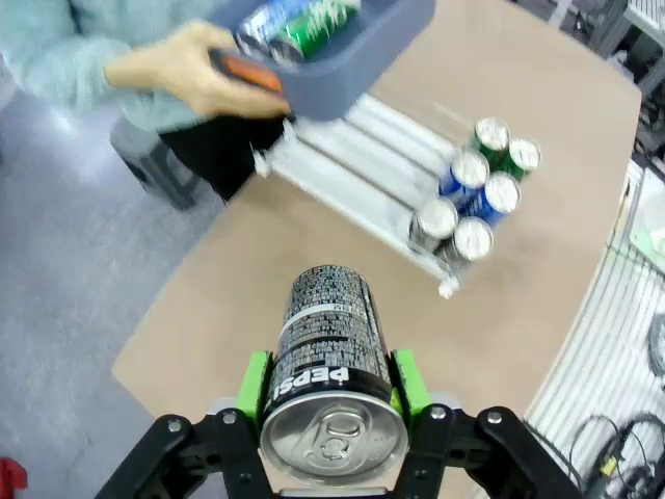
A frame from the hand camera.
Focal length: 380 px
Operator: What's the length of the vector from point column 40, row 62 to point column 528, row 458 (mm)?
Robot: Approx. 556 mm.
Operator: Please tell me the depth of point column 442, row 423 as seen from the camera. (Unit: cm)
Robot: Approx. 9.6 cm.
